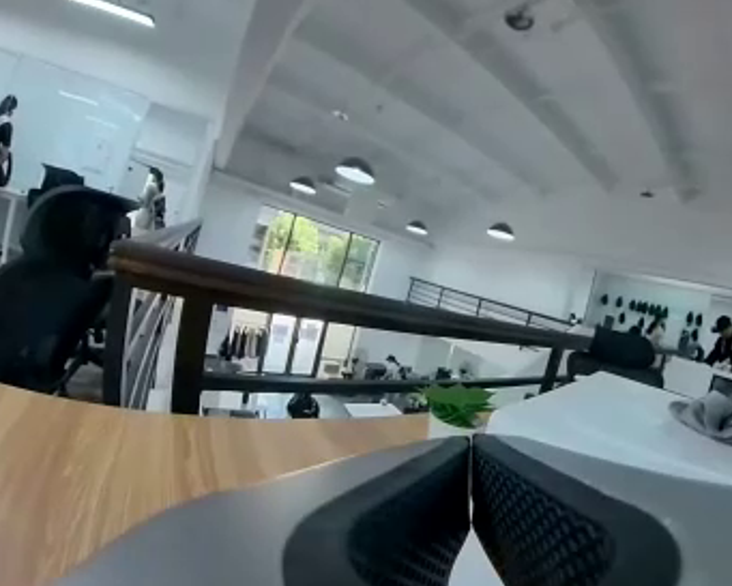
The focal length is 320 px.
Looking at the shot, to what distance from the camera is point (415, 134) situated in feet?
17.07

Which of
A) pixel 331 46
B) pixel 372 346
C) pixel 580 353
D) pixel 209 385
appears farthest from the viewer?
pixel 372 346

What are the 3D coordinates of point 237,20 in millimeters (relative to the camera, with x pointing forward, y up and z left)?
(3147, 3010, 1699)

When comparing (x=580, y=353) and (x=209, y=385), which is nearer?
(x=209, y=385)

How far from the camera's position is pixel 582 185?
494.4 cm

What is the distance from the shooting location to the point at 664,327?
426.8 cm

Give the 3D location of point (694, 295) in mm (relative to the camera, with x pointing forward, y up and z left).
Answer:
(3846, -141, -5706)

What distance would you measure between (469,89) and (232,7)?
2998mm

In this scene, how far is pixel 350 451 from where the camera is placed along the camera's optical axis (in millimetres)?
604

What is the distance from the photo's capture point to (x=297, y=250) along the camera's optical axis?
7.35 m

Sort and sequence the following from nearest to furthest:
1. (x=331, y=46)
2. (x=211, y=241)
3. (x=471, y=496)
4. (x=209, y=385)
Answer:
(x=471, y=496) < (x=209, y=385) < (x=331, y=46) < (x=211, y=241)

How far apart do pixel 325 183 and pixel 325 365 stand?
4.74m

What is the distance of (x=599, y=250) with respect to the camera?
4777mm

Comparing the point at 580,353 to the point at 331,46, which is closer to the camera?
the point at 580,353

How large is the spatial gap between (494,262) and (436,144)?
2.66 m

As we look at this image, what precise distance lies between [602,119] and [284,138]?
6095mm

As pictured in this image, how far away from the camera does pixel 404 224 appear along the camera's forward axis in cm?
702.6

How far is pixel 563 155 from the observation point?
423.6 centimetres

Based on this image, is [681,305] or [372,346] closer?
[681,305]

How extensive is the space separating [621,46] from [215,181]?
23.769 ft

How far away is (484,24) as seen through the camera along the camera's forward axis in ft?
8.12

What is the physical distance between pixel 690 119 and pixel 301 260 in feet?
24.08

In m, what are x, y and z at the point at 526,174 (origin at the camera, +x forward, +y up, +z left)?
(5.338, 2.260, -2.928)
